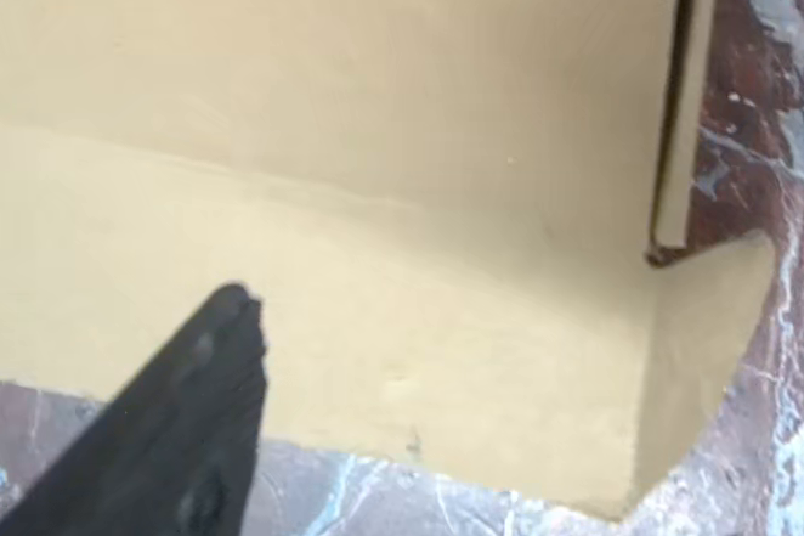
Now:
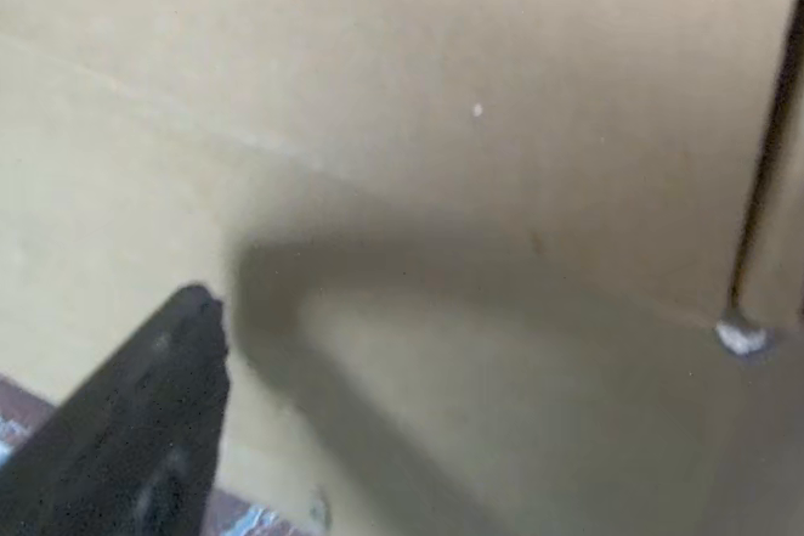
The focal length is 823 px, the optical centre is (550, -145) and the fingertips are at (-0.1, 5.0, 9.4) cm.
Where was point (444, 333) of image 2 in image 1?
[490, 305]
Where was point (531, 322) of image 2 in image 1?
[545, 284]
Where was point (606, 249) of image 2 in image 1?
[585, 226]
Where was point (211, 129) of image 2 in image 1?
[347, 199]
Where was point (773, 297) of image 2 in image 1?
[672, 233]
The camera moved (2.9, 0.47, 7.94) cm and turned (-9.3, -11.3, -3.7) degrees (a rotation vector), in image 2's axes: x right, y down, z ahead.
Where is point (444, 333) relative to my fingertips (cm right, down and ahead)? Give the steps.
Match in image 1: (490, 305)
Lens distortion: small, but non-square pixels can throw off triangulation
Depth ≈ 8.9 cm
Right of the camera ≈ -1.1 cm
Down from the camera ≈ 4.9 cm
Offset = (right, down, depth) - fingertips = (-1.1, 4.9, 8.9) - (-0.1, 5.0, 9.4) = (-1.0, -0.1, -0.5) cm
Would the fingertips close on that exact spot? yes
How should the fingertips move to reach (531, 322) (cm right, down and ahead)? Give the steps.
Match in image 1: (545, 284)
Lens distortion: small, but non-square pixels can throw off triangulation
Depth ≈ 8.6 cm
Right of the camera ≈ -0.2 cm
Down from the camera ≈ 4.6 cm
Offset = (right, down, depth) - fingertips = (-0.2, 4.6, 8.6) - (-0.1, 5.0, 9.4) = (-0.1, -0.4, -0.8) cm
Would the fingertips close on that exact spot? yes
